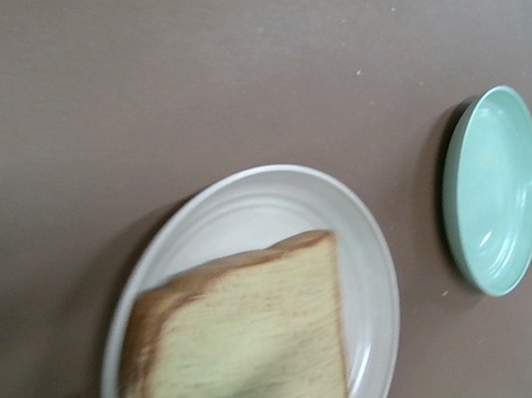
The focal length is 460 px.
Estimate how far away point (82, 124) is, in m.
0.20
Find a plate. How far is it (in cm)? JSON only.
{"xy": [492, 167], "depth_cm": 47.4}
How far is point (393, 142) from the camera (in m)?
0.36
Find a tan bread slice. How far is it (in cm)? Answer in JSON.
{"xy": [234, 365], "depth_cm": 22.8}
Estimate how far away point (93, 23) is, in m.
0.20
